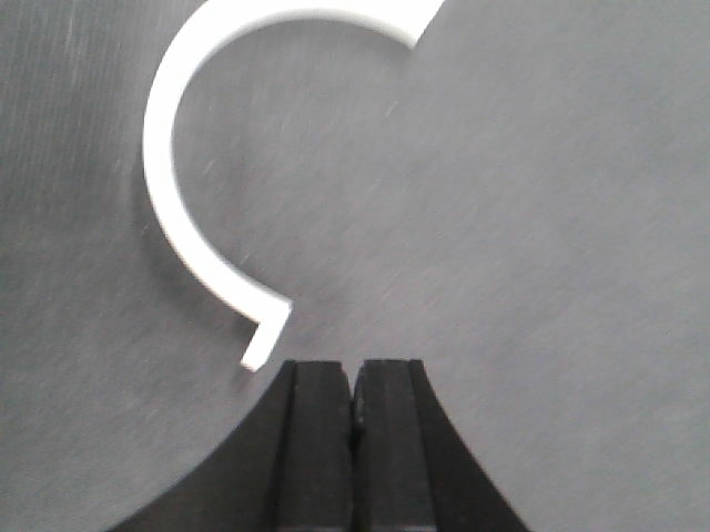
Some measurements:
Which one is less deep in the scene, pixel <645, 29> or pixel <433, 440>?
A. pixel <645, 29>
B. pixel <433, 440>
B
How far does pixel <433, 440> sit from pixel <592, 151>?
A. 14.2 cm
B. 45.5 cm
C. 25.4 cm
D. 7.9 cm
C
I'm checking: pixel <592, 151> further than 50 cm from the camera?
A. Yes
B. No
B
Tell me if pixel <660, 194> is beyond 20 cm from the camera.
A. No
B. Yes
B
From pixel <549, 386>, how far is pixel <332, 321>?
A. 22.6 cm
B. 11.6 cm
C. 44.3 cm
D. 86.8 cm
B
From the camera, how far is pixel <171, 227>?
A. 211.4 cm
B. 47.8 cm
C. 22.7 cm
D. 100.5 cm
C
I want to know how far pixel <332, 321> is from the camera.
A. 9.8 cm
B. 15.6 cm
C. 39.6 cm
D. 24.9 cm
D
